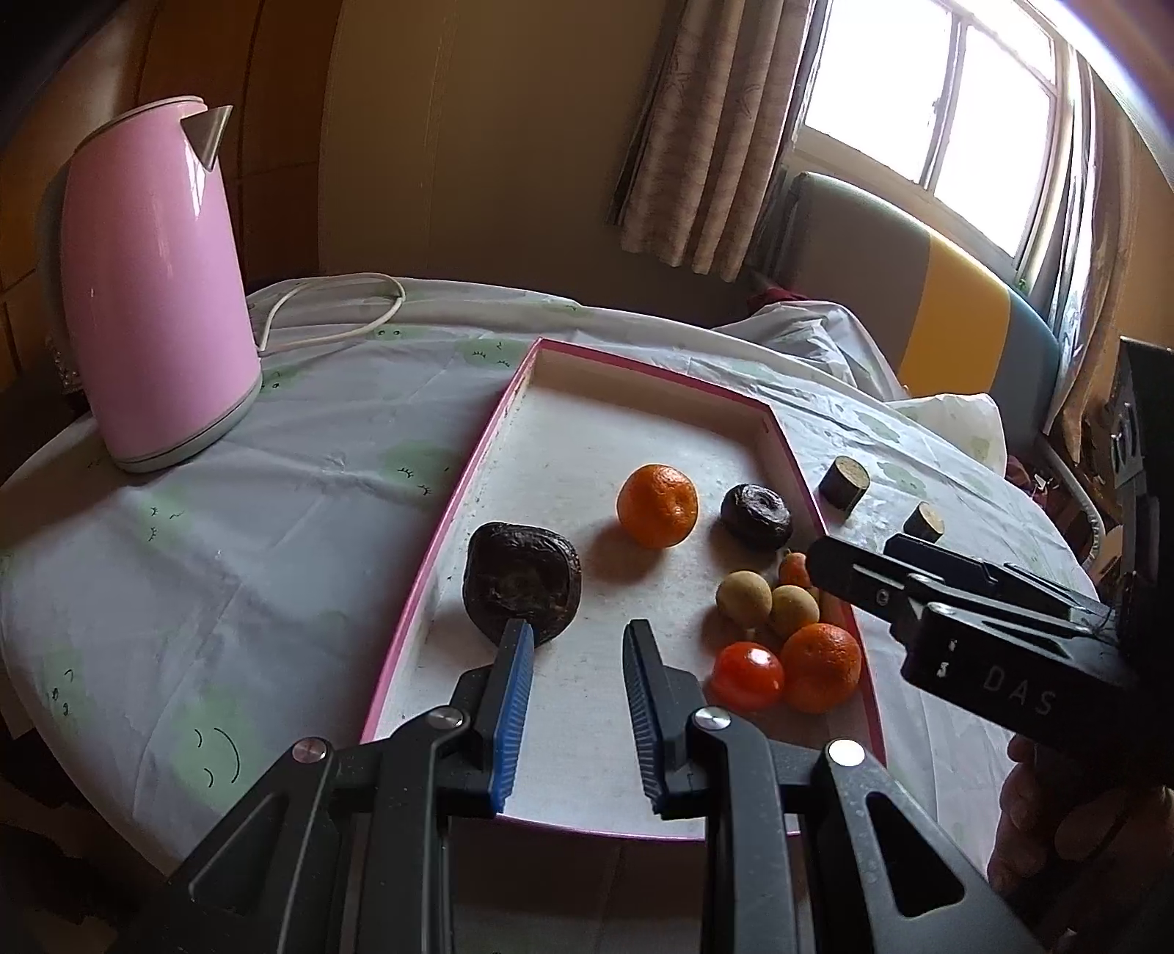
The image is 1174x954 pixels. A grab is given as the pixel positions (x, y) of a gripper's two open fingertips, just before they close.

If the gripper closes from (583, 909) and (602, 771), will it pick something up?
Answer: Yes

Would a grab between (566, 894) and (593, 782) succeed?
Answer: Yes

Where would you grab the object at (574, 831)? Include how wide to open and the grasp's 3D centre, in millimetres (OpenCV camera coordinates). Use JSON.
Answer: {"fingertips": [[589, 875], [599, 805]], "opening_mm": 26, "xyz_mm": [6, 106, 118]}

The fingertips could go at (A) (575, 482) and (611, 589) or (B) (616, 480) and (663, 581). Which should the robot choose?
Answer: B

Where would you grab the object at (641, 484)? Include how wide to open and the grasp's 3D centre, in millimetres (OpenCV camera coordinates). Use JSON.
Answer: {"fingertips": [[621, 474], [666, 587]], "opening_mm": 76, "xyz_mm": [32, 6, 222]}

